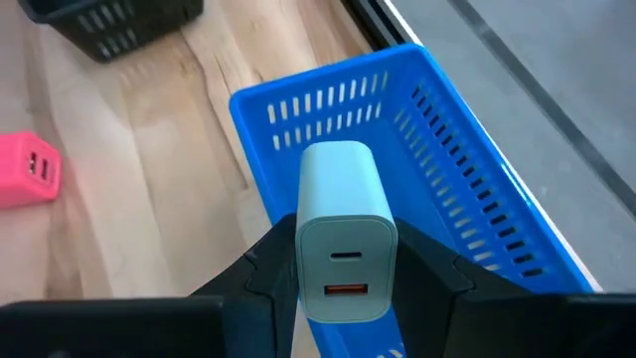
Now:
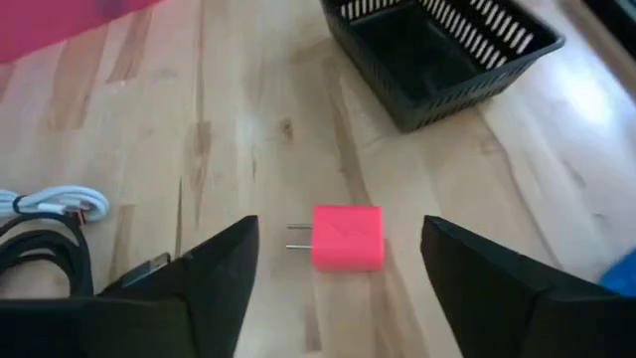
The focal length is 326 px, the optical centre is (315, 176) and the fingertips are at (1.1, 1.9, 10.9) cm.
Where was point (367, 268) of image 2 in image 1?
[32, 200]
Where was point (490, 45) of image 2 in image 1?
out of view
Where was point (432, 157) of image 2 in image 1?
[132, 84]
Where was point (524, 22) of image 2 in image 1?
out of view
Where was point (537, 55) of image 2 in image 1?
out of view
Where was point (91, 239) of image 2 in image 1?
out of view
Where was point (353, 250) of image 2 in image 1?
out of view
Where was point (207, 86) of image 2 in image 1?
out of view
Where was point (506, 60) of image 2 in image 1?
out of view
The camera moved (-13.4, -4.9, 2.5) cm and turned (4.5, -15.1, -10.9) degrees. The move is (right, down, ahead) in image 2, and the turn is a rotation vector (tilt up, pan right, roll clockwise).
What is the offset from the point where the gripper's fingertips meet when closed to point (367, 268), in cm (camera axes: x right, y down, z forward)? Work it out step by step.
Same point in image 1: (32, 200)
Lens distortion: small
Without the rotation = (32, 200) rotated by (-4.5, 15.1, 10.9) degrees = (154, 182)
Shift in x = 154 - 367 = -213 px
Pixels from centre = 154 - 315 = -161 px
Depth = (focal length × move right - pixels from centre × move ahead) / shift = (326 × (-13.4) - (-161) × 2.5) / (-213) = (-4368.4 - (-402.5)) / (-213) = -3965.9 / (-213) = 18.6 cm
Right of the camera = (x - centre x) × depth / focal length = (367 - 315) × 18.6 / 326 = 3.0 cm
Down from the camera = (y - centre y) × depth / focal length = (268 - 176) × 18.6 / 326 = 5.2 cm
Offset = (right, down, depth) - fingertips = (3.0, 5.2, 18.6) - (1.1, 1.9, 10.9) = (1.9, 3.3, 7.7) cm
If I closed now, would that point be between the fingertips? no
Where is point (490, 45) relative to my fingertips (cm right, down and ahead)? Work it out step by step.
Same point in image 1: out of view, so can't triangulate
Depth by eye ≈ 24.1 cm
Right of the camera ≈ 13.1 cm
Down from the camera ≈ -9.8 cm
Offset = (right, down, depth) - fingertips = (13.1, -9.8, 24.1) - (1.1, 1.9, 10.9) = (12.0, -11.7, 13.2) cm
If I closed now, would that point be between the fingertips? no
